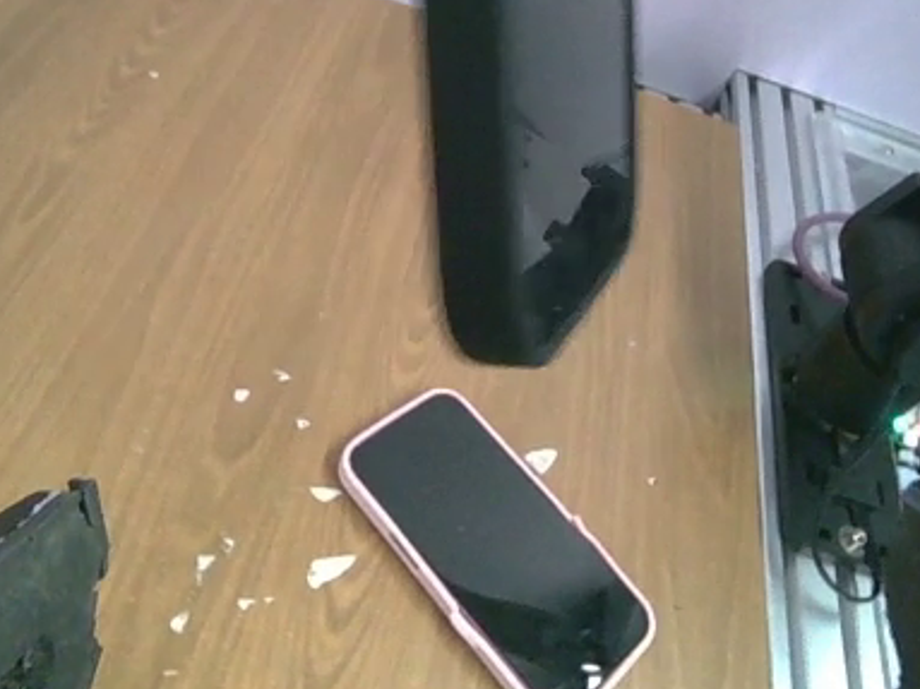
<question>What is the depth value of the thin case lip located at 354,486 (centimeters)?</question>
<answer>Estimated at 42 cm.</answer>
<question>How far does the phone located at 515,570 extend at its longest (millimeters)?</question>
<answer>Maybe 151 mm.</answer>
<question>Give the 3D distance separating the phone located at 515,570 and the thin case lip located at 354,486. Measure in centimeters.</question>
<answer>That's roughly 8 cm.</answer>
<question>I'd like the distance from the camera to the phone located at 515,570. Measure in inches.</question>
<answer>I'd say 16 in.</answer>
